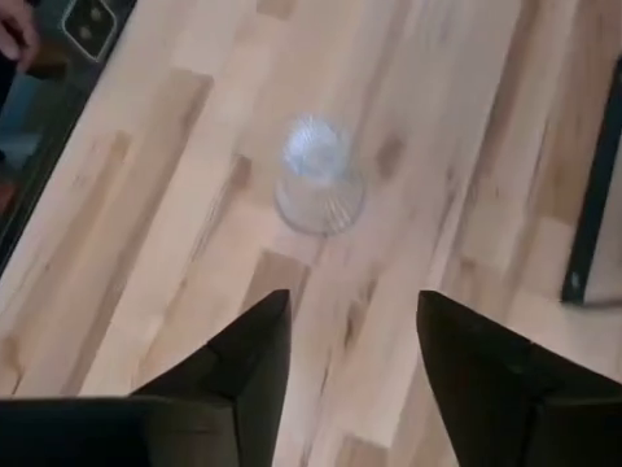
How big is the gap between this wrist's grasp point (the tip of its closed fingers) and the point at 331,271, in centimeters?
20.3

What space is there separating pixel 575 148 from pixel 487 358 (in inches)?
12.50

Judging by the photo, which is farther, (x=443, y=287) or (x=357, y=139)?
(x=357, y=139)

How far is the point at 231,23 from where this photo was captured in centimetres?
35.8

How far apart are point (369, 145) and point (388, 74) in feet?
0.209

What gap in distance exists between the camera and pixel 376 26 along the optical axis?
350 mm

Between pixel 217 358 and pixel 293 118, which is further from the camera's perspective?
pixel 293 118

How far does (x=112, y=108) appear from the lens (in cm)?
34.8

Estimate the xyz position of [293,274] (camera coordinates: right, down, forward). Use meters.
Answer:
(-0.013, 0.030, 0.313)

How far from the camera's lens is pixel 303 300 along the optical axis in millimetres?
309

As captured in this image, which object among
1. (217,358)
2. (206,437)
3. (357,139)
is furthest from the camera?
(357,139)

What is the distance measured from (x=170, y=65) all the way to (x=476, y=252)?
11.35 inches

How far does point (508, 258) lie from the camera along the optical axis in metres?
0.305

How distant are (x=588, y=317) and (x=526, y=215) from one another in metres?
0.084

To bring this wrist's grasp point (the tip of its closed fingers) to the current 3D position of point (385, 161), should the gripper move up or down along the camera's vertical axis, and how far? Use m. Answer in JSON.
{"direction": "up", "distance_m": 0.075}

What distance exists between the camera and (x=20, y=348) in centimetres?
31.6

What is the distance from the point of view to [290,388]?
29.8 centimetres

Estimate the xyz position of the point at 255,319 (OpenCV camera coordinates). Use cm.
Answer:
(-1.1, 1.8, 8.6)

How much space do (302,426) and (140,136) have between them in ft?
0.834

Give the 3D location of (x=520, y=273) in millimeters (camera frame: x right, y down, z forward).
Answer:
(153, 29, 303)

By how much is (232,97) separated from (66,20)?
12.8 centimetres

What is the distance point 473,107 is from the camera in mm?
331

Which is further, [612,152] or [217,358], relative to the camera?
[612,152]

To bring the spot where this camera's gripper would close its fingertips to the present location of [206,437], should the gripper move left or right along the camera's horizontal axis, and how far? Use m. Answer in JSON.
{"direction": "left", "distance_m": 0.025}

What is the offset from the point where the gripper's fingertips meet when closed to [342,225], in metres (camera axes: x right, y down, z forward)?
(0.011, -0.025, 0.208)

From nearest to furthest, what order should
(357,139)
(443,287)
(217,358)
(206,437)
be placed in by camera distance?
1. (206,437)
2. (217,358)
3. (443,287)
4. (357,139)

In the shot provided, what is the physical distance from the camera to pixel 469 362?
7.6 centimetres
